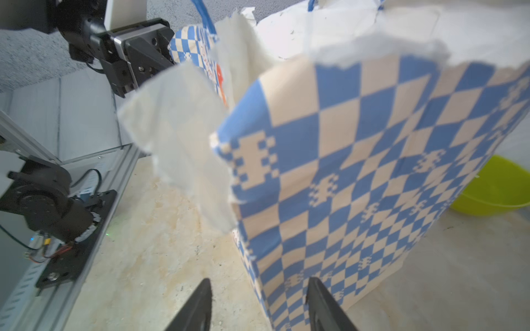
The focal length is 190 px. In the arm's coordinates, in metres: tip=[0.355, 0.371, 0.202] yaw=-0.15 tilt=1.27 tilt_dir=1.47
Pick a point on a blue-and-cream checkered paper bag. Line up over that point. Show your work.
Blue-and-cream checkered paper bag: pixel (358, 177)
Where the gripper would land: (263, 282)
Error right in the picture ~ 0.045 m
Error up in the picture ~ 0.021 m
Picture right, in the arm's axes = (cos(yaw), sin(yaw)) = (cos(-0.15), sin(-0.15)) = (0.989, -0.149)
Picture up, in the arm's axes = (-sin(yaw), cos(yaw)) = (0.149, 0.989)
Move = error right * picture right + error up * picture up = 0.045 * (0.989, -0.149) + 0.021 * (0.149, 0.989) = (0.048, 0.014) m
Goal = tip + move = (0.355, 0.371) + (0.048, 0.014) = (0.403, 0.385) m
Length of the move = sqrt(0.048**2 + 0.014**2) = 0.050 m
Lined up before the move (within 0.02 m)? 0.050 >= 0.02, so no
